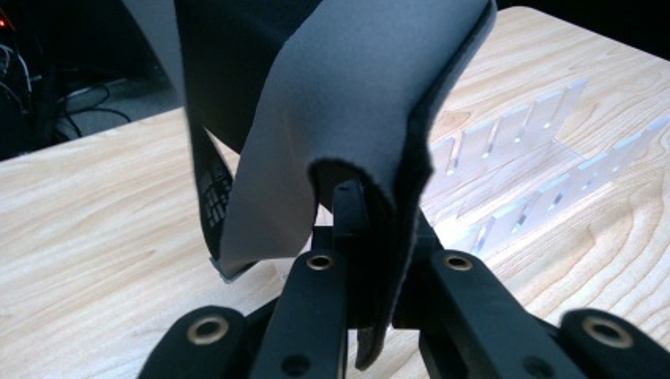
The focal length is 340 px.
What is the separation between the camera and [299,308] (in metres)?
0.06

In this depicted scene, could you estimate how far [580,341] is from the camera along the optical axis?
0.06 meters

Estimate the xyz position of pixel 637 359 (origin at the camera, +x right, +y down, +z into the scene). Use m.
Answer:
(0.046, 0.026, 0.051)

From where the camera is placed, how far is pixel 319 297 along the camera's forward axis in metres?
0.06

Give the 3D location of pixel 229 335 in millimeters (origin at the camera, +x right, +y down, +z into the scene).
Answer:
(-18, 24, 57)

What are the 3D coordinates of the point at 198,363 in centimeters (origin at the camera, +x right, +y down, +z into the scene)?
(-2.1, 2.6, 5.1)

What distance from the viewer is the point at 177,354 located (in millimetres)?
53

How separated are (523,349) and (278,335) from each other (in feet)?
0.12

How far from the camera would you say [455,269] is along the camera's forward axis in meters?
0.07

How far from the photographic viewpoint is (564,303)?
0.24 metres

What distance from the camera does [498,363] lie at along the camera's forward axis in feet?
0.16

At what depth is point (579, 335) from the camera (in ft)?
0.18

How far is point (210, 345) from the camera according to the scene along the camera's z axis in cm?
5.5
